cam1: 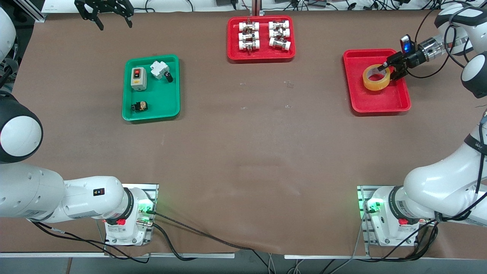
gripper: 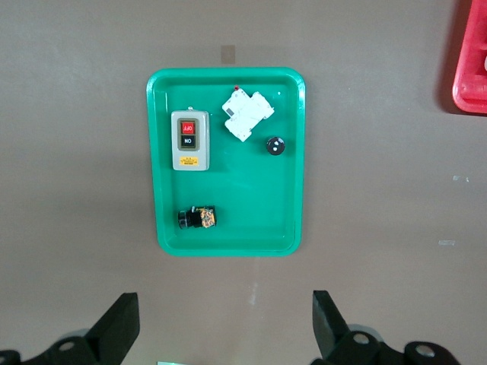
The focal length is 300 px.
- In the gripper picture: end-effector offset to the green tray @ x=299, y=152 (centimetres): right: 10; up: 9; forward: 34
